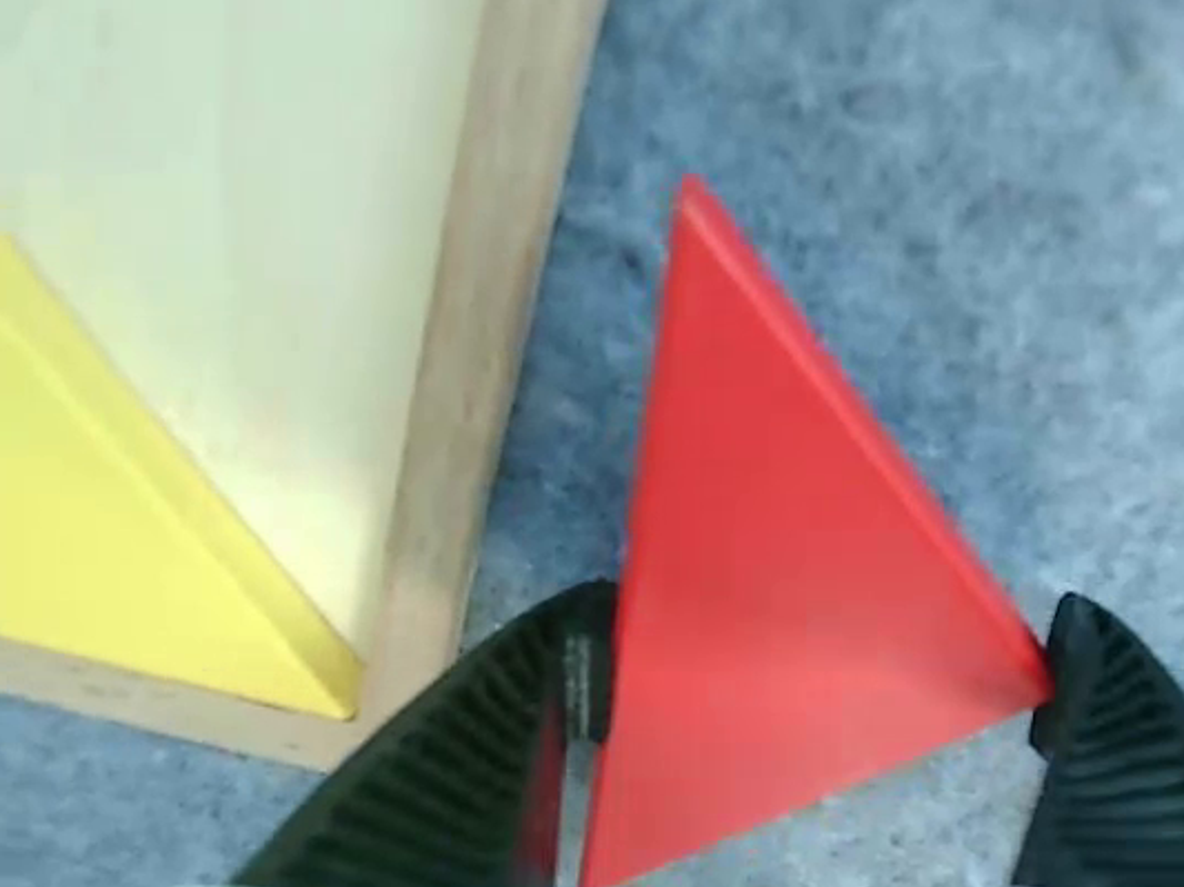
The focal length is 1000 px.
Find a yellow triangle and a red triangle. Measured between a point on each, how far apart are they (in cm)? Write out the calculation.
Yellow triangle: pixel (125, 565), depth ≈ 11.7 cm
Red triangle: pixel (816, 632), depth ≈ 10.3 cm
Offset across the image ≈ 7.9 cm
Depth offset = 11.7 - 10.3 = 1.4 cm
Total distance = sqrt(offset across the image^2 + depth offset^2) = sqrt(7.9^2 + 1.4^2) = 8.0 cm
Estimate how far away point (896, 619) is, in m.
0.102
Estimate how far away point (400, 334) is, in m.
0.113
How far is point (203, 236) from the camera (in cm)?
10.9
